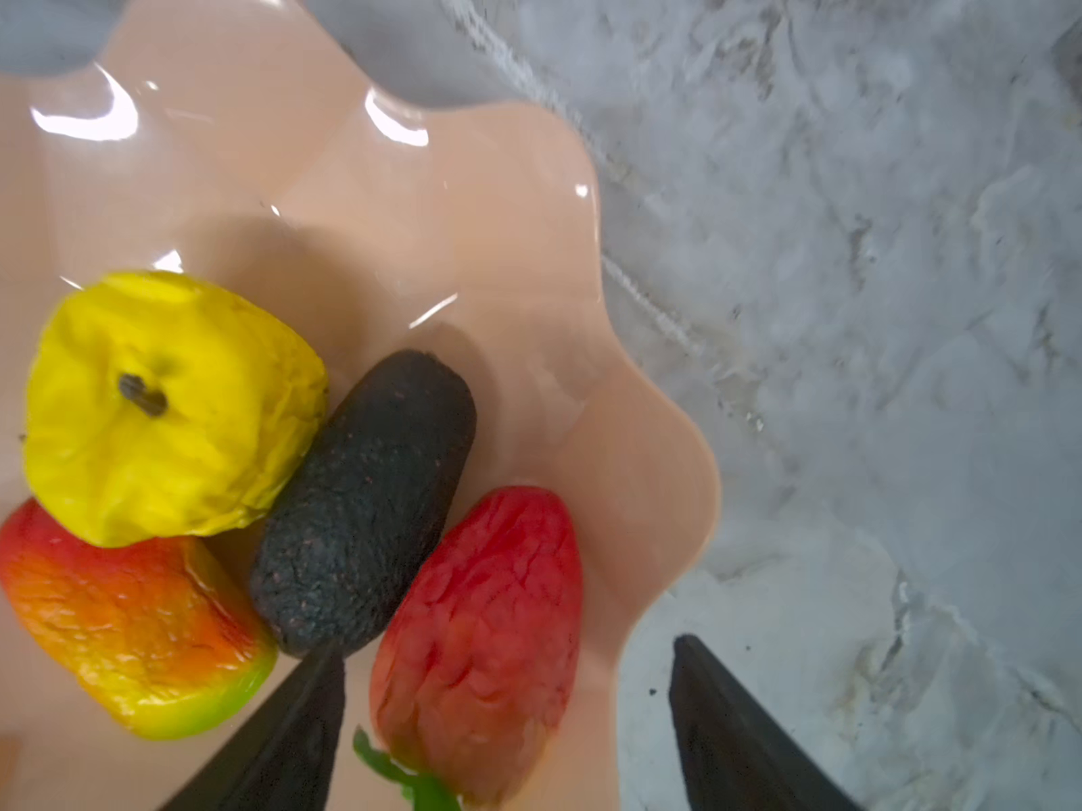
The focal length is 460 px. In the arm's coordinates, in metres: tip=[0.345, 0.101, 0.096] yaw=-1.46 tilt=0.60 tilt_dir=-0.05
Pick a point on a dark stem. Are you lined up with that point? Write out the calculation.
Dark stem: at (147, 398)
Where the gripper would land if lowered straight down: (499, 638)
Offset right in the picture: about -0.078 m
Offset up in the picture: about 0.051 m
Picture right, in the arm's axes = (cos(yaw), sin(yaw)) = (cos(-1.46), sin(-1.46)) = (0.111, -0.994)
Picture up, in the arm's axes = (-sin(yaw), cos(yaw)) = (0.994, 0.111)
Move = offset right * picture right + offset up * picture up = -0.078 * (0.111, -0.994) + 0.051 * (0.994, 0.111) = (0.042, 0.083) m
Goal = tip + move = (0.345, 0.101) + (0.042, 0.083) = (0.387, 0.184) m
Length of the move = sqrt(0.042^2 + 0.083^2) = 0.093 m
Lined up (within 0.02 m)? 0.093 >= 0.02, so no
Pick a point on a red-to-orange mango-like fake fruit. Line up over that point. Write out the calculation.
Red-to-orange mango-like fake fruit: at (143, 618)
Where the gripper would land if lowered straight down: (499, 638)
Offset right in the picture: about -0.092 m
Offset up in the picture: about 0.000 m
Picture right, in the arm's axes = (cos(yaw), sin(yaw)) = (cos(-1.46), sin(-1.46)) = (0.111, -0.994)
Picture up, in the arm's axes = (-sin(yaw), cos(yaw)) = (0.994, 0.111)
Move = offset right * picture right + offset up * picture up = -0.092 * (0.111, -0.994) + 0.000 * (0.994, 0.111) = (-0.010, 0.091) m
Goal = tip + move = (0.345, 0.101) + (-0.010, 0.091) = (0.335, 0.192) m
Length of the move = sqrt((-0.010)^2 + 0.091^2) = 0.092 m
Lined up already (within 0.02 m)? 0.092 >= 0.02, so no
